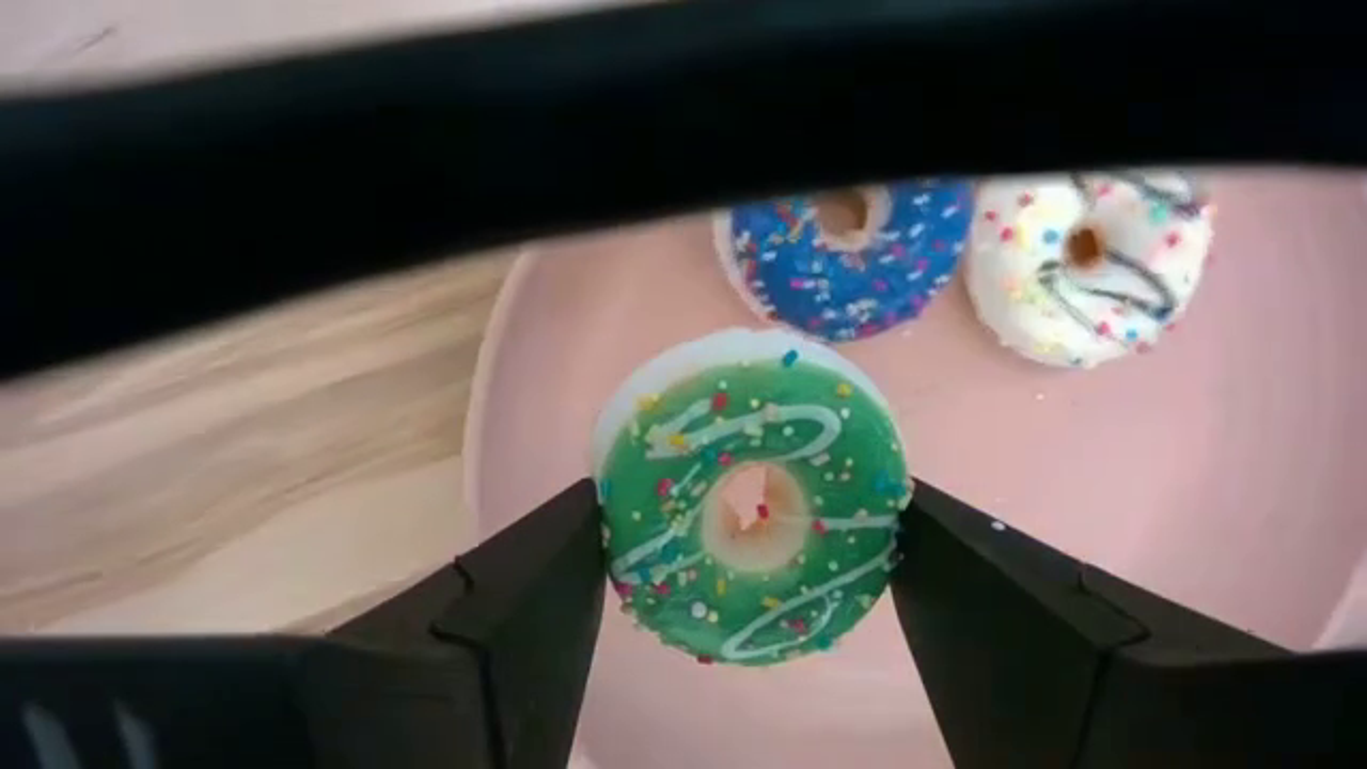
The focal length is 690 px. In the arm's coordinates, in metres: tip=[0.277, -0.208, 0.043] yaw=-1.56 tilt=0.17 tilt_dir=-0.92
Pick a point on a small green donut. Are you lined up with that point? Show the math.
Small green donut: pixel (752, 415)
Where the gripper would land: (752, 513)
Error right in the picture: about -0.003 m
Error up in the picture: about 0.020 m
Picture right, in the arm's axes = (cos(yaw), sin(yaw)) = (cos(-1.56), sin(-1.56)) = (0.011, -1.000)
Picture up, in the arm's axes = (-sin(yaw), cos(yaw)) = (1.000, 0.011)
Move = error right * picture right + error up * picture up = -0.003 * (0.011, -1.000) + 0.020 * (1.000, 0.011) = (0.020, 0.003) m
New position = tip + move = (0.277, -0.208) + (0.020, 0.003) = (0.297, -0.205) m
Length of the move = sqrt(0.020^2 + 0.003^2) = 0.02022 m
Lined up (within 0.02 m)? 0.02022 >= 0.02, so no
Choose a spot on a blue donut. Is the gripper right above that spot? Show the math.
Blue donut: pixel (838, 285)
Where the gripper would land: (752, 513)
Error right in the picture: about 0.028 m
Error up in the picture: about 0.032 m
Picture right, in the arm's axes = (cos(yaw), sin(yaw)) = (cos(-1.56), sin(-1.56)) = (0.011, -1.000)
Picture up, in the arm's axes = (-sin(yaw), cos(yaw)) = (1.000, 0.011)
Move = error right * picture right + error up * picture up = 0.028 * (0.011, -1.000) + 0.032 * (1.000, 0.011) = (0.032, -0.028) m
New position = tip + move = (0.277, -0.208) + (0.032, -0.028) = (0.309, -0.236) m
Length of the move = sqrt(0.032^2 + (-0.028)^2) = 0.043 m
Lined up (within 0.02 m)? 0.043 >= 0.02, so no
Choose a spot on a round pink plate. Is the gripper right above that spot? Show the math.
Round pink plate: pixel (1175, 460)
Where the gripper would land: (752, 513)
Error right in the picture: about 0.125 m
Error up in the picture: about -0.016 m (as if seen from straight overhead; perspective puts the point's pixel above the landing spot)
Picture right, in the arm's axes = (cos(yaw), sin(yaw)) = (cos(-1.56), sin(-1.56)) = (0.011, -1.000)
Picture up, in the arm's axes = (-sin(yaw), cos(yaw)) = (1.000, 0.011)
Move = error right * picture right + error up * picture up = 0.125 * (0.011, -1.000) + (-0.016) * (1.000, 0.011) = (-0.015, -0.125) m
New position = tip + move = (0.277, -0.208) + (-0.015, -0.125) = (0.262, -0.333) m
Length of the move = sqrt((-0.015)^2 + (-0.125)^2) = 0.126 m
Lined up (within 0.02 m)? 0.126 >= 0.02, so no
